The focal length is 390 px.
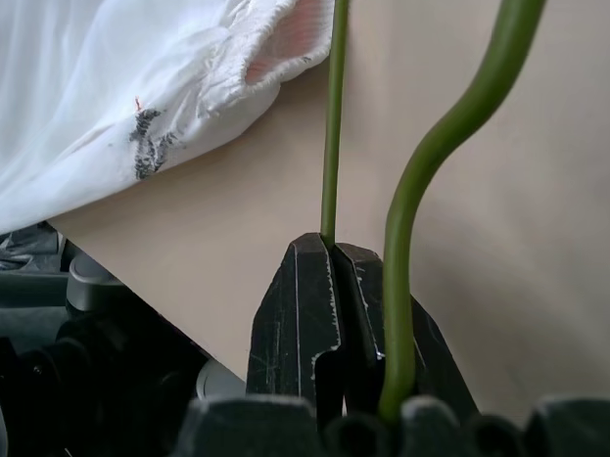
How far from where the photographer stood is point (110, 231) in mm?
209

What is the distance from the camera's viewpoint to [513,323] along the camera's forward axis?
11.3 centimetres

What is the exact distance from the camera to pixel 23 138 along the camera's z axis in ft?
0.898

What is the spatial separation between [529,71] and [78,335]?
16.39 inches

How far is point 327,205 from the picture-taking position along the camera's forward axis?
10.8 centimetres

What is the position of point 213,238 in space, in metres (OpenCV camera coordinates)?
(-0.040, 0.004, 0.169)

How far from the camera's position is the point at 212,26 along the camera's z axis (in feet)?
0.502

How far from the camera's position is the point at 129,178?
15.5 cm

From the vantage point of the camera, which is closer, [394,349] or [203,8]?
[394,349]

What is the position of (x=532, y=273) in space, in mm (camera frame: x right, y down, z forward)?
(65, 13, 111)

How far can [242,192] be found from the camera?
16.1 cm

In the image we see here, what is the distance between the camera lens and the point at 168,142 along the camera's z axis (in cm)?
14.2

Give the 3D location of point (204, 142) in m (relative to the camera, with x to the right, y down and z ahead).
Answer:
(-0.038, -0.033, 0.145)

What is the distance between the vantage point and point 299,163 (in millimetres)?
146

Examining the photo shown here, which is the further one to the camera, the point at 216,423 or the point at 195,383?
the point at 195,383

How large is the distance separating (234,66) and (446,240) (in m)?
0.088

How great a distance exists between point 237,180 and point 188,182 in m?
0.030

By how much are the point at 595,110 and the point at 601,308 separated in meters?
0.054

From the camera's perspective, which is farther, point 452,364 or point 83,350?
point 83,350

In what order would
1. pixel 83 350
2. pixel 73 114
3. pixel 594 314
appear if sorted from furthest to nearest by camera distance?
pixel 83 350 > pixel 73 114 > pixel 594 314

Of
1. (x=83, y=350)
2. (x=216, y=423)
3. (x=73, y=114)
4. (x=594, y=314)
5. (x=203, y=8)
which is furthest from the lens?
(x=83, y=350)

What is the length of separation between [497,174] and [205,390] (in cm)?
32.8
